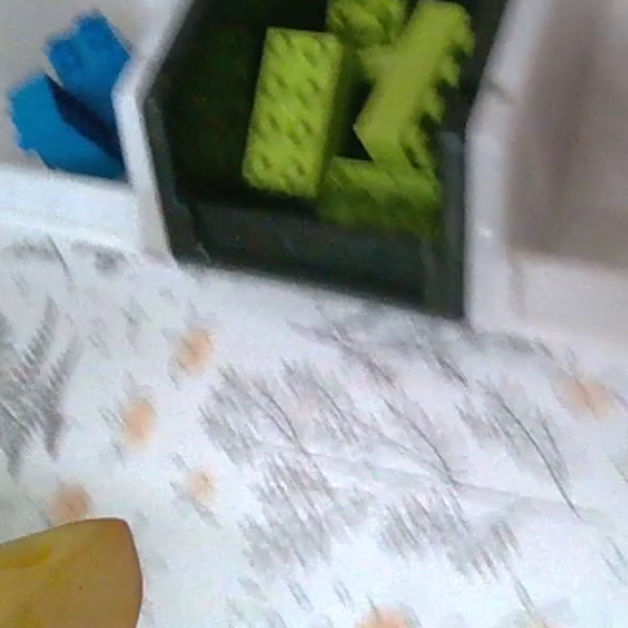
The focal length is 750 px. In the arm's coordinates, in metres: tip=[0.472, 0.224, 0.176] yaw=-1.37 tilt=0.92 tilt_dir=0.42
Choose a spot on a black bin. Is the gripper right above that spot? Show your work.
Black bin: at (300, 260)
Going straight down, the gripper lands at: (565, 595)
Error right in the image ≈ -0.078 m
Error up in the image ≈ 0.111 m
Image right, in the arm's axes = (cos(yaw), sin(yaw)) = (cos(-1.37), sin(-1.37)) = (0.199, -0.980)
Image up, in the arm's axes = (-sin(yaw), cos(yaw)) = (0.980, 0.199)
Move = error right × image right + error up × image up = -0.078 × (0.199, -0.980) + 0.111 × (0.980, 0.199) = (0.093, 0.099) m
Target = tip + move = (0.472, 0.224) + (0.093, 0.099) = (0.565, 0.323) m
Distance to move = √(0.093² + 0.099²) = 0.136 m
Lined up (within 0.02 m)? 0.136 ≥ 0.02, so no
